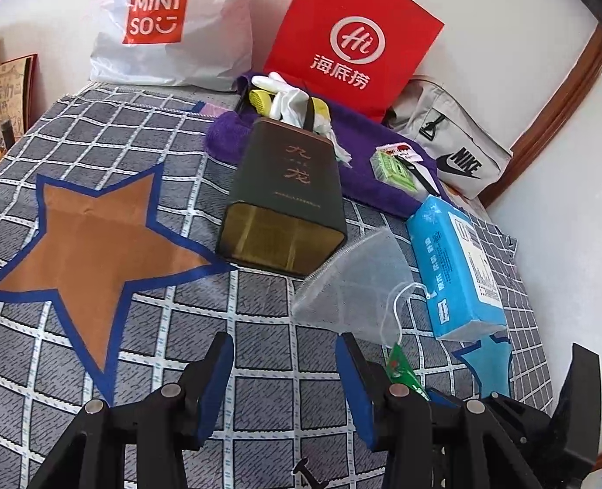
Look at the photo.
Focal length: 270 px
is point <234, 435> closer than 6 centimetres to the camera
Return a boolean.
false
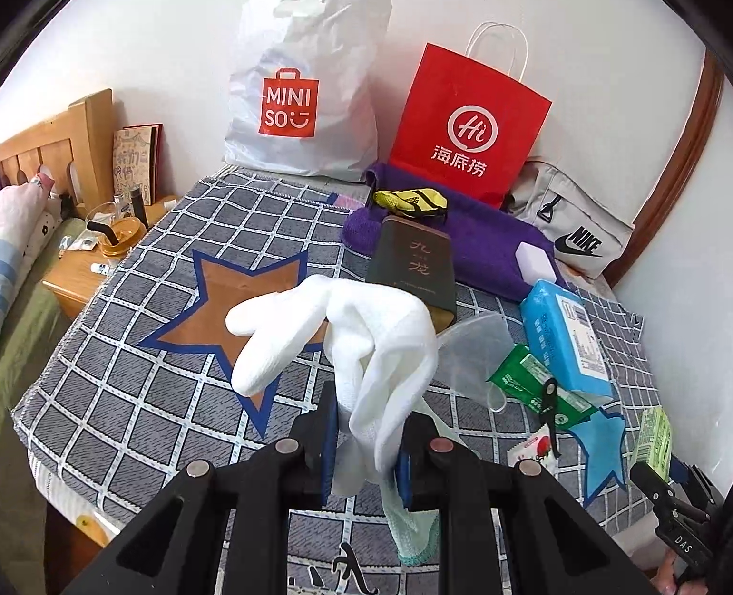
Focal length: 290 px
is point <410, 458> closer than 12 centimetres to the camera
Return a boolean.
true
